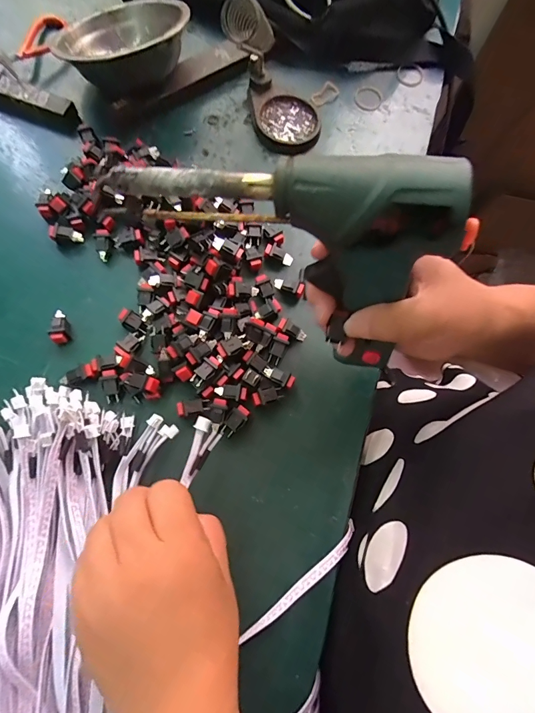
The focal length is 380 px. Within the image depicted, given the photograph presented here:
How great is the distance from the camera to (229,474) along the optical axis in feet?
0.95

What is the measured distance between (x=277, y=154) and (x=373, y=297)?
0.24 metres

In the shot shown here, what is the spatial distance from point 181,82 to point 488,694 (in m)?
0.51

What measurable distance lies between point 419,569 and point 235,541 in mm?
130

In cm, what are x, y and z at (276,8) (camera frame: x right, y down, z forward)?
(1.0, -36.8, 39.8)

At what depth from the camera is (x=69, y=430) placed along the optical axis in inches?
10.01

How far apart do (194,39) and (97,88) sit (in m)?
0.14

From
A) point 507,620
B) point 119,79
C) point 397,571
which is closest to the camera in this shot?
point 507,620

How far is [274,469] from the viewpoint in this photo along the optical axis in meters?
0.30

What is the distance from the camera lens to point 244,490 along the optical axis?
0.945 feet

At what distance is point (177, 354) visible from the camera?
0.29 meters

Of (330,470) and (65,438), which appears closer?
(65,438)

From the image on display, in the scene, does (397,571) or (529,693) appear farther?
(397,571)

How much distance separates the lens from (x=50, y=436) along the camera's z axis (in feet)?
0.83

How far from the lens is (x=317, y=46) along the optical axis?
0.41 m

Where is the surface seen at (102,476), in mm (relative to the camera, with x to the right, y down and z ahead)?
(-115, 84, 261)

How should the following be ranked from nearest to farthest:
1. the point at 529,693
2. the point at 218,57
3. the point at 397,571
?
the point at 529,693
the point at 397,571
the point at 218,57

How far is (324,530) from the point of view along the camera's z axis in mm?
282

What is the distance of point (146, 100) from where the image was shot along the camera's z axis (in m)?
0.37

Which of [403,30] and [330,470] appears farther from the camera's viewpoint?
[403,30]

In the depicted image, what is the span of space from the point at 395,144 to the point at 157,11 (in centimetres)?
27.3

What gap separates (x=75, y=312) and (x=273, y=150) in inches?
9.79

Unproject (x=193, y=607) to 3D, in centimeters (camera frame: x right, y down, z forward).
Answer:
(-3.6, 12.3, 18.5)
